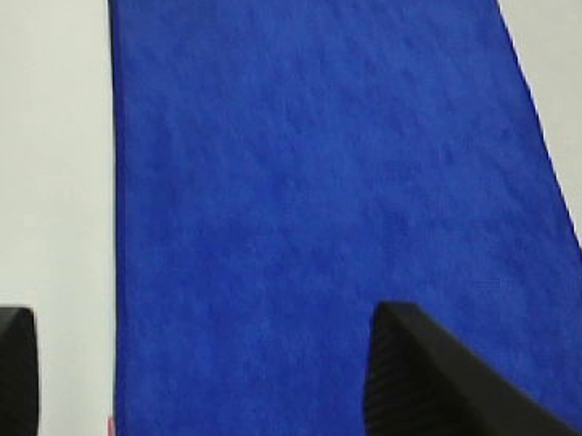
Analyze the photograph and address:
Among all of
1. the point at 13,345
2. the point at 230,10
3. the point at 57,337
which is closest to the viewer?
the point at 13,345

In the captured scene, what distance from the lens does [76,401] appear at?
13.68 inches

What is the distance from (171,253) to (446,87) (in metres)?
0.273

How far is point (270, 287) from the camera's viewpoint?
0.428 m

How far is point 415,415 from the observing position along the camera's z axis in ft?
0.343

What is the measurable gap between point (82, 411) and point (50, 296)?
0.053 metres

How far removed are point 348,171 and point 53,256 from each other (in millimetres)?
199

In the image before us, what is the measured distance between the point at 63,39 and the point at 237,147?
11.5 cm

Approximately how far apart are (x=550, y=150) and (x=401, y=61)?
138 mm

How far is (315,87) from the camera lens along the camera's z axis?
0.510 metres

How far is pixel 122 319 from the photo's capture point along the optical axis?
0.374m

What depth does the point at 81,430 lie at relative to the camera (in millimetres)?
344

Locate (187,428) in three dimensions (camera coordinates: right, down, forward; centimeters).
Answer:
(-4.8, 9.6, 37.0)

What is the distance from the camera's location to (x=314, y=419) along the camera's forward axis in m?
0.410

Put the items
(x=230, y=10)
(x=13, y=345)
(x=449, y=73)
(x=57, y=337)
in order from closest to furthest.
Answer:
(x=13, y=345) → (x=57, y=337) → (x=230, y=10) → (x=449, y=73)

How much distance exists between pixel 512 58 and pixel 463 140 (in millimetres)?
117

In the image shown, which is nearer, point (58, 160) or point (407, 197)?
point (58, 160)

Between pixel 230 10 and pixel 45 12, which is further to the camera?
pixel 230 10

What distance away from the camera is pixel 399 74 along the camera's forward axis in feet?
1.839

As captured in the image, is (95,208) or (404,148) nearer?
(95,208)

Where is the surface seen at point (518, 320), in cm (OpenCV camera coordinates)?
(13.9, 6.3, 52.2)

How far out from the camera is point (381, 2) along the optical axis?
23.04 inches

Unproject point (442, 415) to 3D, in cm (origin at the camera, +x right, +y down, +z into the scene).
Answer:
(1.7, 2.2, 9.6)
